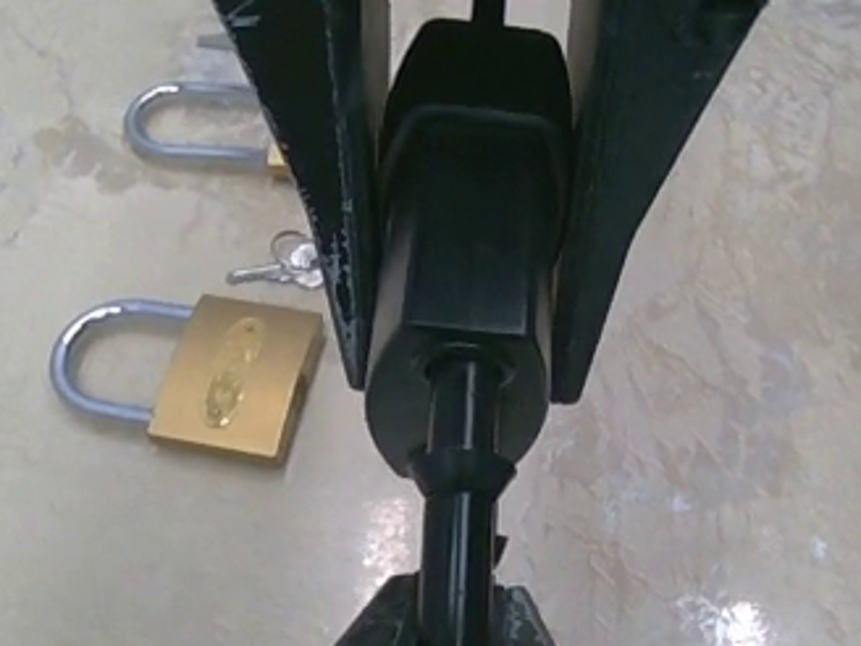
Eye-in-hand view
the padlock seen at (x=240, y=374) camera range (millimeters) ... 390
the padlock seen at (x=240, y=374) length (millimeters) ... 104
